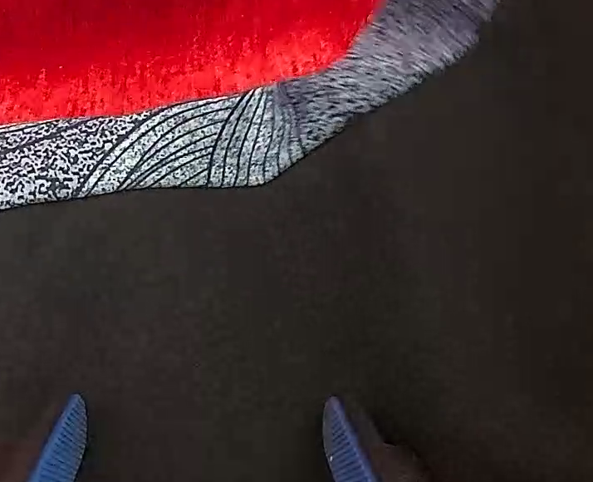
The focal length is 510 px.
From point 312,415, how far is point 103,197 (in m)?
0.092

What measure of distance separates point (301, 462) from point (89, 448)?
0.177ft

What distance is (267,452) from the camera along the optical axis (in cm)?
12.1

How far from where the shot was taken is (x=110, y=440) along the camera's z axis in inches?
4.52

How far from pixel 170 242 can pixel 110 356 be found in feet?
0.125

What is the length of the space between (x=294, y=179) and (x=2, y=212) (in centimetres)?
9.5

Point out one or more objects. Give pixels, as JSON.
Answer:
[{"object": "pants", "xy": [449, 284]}]

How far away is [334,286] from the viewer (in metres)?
0.144

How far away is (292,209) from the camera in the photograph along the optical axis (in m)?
0.155

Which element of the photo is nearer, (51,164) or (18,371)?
(18,371)

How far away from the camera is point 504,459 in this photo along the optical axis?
0.099 metres

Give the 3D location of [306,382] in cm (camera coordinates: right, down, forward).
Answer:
(0.3, 3.7, 13.2)

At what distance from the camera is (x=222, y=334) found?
134 mm

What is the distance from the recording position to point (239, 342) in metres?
0.134

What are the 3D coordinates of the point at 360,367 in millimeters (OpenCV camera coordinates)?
(18, 33, 134)

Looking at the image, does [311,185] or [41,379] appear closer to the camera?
[41,379]

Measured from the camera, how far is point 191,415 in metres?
0.121
